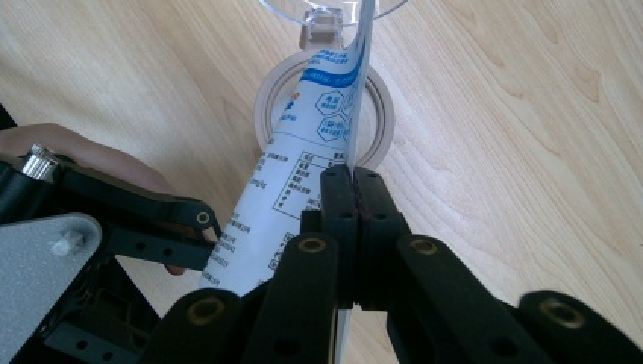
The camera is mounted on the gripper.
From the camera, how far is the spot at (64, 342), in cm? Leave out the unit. 11.9
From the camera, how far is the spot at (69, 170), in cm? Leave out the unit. 11.5
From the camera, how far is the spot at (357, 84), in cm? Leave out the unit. 12.9
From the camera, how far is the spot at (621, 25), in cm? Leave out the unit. 30.7
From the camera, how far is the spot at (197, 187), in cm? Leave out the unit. 26.4
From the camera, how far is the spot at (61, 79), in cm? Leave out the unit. 25.2
